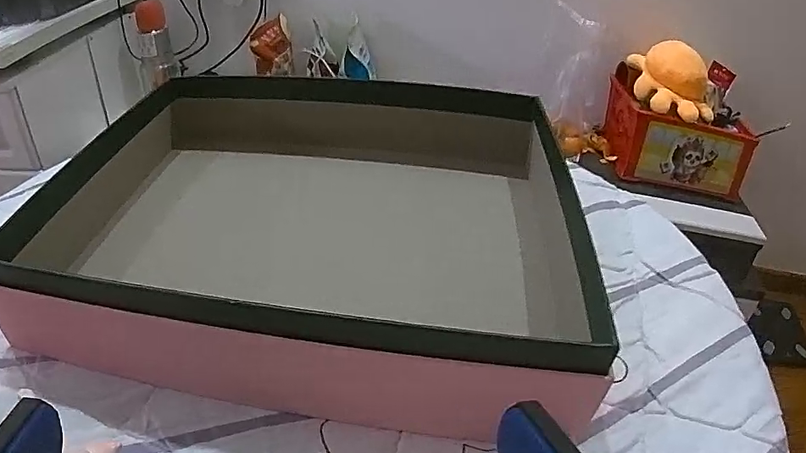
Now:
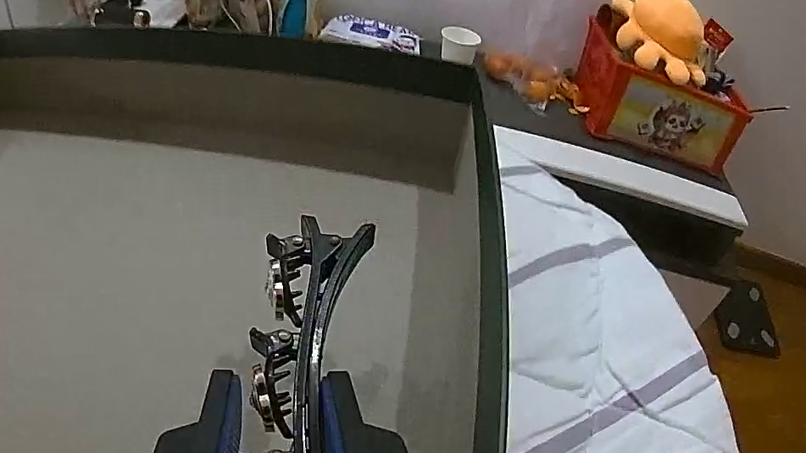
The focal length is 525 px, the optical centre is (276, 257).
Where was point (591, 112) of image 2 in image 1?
[619, 159]
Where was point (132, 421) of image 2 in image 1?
[351, 294]
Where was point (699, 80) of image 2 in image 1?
[708, 117]
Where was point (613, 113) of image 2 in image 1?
[637, 157]
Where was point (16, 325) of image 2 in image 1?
[253, 254]
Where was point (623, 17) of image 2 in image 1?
[637, 71]
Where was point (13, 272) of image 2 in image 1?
[240, 228]
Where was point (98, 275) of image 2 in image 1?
[305, 226]
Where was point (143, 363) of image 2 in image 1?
[350, 266]
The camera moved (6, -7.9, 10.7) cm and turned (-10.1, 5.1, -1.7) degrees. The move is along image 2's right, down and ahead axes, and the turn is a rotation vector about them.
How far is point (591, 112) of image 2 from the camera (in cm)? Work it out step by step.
Same point in image 1: (619, 159)
Lens distortion: too large to triangulate
Estimated depth ≈ 81.9 cm
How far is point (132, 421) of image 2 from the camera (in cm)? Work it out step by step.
Same point in image 1: (351, 294)
Lens distortion: too large to triangulate
Estimated depth ≈ 15.7 cm
